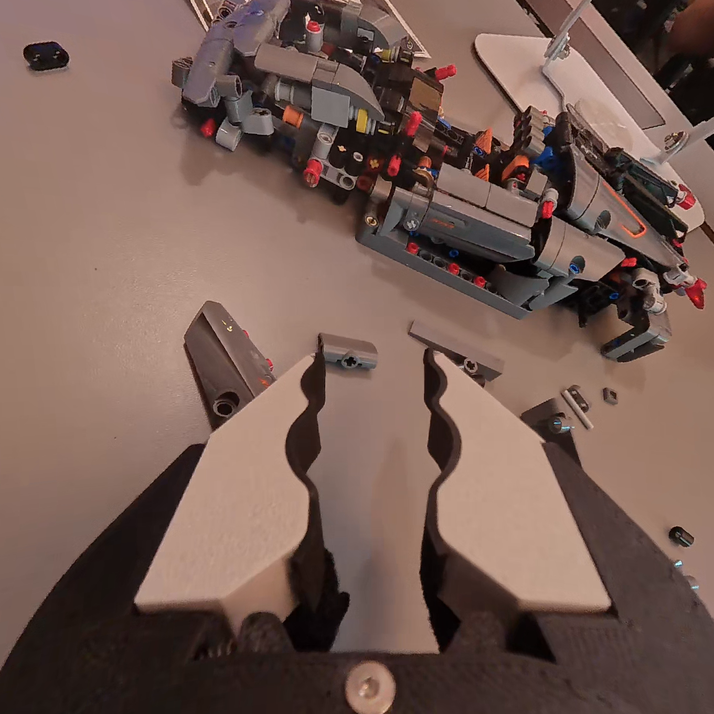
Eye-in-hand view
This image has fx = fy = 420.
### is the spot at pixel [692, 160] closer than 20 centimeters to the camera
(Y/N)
N

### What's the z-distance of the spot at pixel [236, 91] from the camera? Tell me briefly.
Roughly 18.8 centimeters from the viewpoint.

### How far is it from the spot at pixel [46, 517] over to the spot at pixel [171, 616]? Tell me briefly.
8.7 centimeters or so.

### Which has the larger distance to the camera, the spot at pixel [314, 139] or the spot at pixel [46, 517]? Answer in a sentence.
That's the spot at pixel [314, 139].

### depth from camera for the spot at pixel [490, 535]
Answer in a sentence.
It's about 6.9 centimeters away.

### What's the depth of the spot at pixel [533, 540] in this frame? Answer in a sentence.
The spot at pixel [533, 540] sits about 6.8 centimeters away.

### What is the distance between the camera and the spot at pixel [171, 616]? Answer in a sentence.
I'd say 5.8 centimeters.

